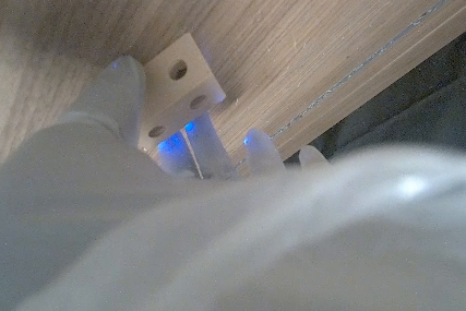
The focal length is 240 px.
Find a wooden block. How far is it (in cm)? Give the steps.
Position in the image: (184, 91)
Edges: (147, 64), (187, 122)
Apparent span = √((187 − 147)² + (122 − 64)²) = 70 px
Actual span ≈ 3.7 cm
Distance from the camera = focal length × actual span ÷ apparent span = 240 × 3.7 ÷ 70 = 12.7 cm
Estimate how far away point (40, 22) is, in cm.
9.3
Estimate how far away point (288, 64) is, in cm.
21.9
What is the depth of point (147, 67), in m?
0.13
